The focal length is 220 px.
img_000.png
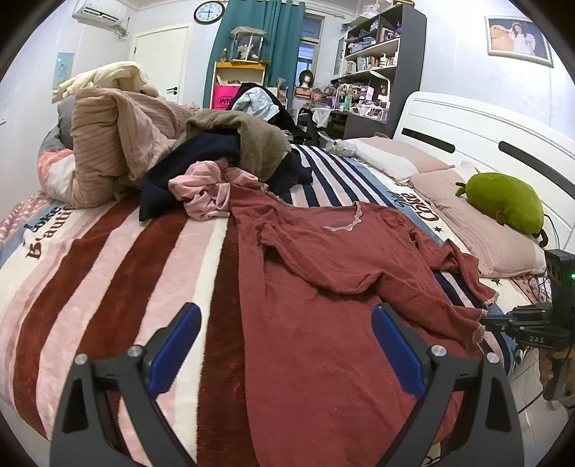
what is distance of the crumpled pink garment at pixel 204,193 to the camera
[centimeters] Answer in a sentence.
Its depth is about 38.7 centimeters.
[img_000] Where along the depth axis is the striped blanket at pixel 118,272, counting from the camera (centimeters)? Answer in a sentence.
The depth is 24.1 centimeters.
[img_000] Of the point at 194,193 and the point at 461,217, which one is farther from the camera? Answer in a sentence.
The point at 461,217, it's more distant.
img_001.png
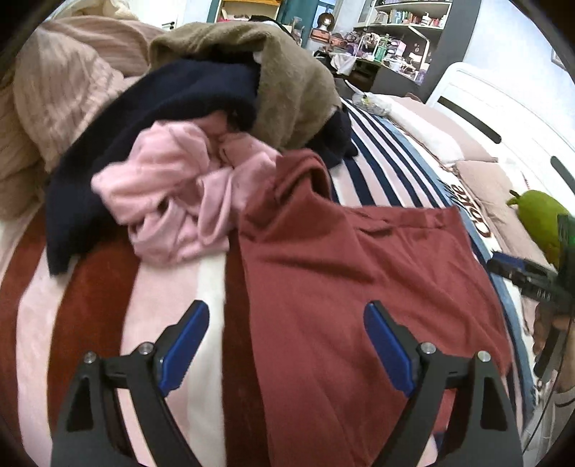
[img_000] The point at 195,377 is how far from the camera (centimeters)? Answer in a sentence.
The depth is 16.2 centimeters.
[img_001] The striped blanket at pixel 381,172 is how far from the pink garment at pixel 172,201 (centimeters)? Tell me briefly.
Roughly 40.6 centimeters.
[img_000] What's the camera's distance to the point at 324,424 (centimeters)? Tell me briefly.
14.2 centimeters from the camera.
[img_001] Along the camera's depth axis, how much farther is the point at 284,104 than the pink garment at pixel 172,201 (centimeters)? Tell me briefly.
Looks like 3.7 centimeters.
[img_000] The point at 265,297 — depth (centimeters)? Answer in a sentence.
I'd say 24.9 centimeters.
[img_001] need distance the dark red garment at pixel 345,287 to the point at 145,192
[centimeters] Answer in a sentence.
I'd say 17.6 centimeters.
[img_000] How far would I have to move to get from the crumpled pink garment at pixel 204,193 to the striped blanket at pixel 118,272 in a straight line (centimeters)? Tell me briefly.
About 21.5 centimeters, straight-line.
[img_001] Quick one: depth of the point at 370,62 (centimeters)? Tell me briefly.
Looks like 95.7 centimeters.
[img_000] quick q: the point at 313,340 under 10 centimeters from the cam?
No
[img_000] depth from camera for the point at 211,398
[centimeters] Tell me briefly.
Estimated at 15.0 centimeters.
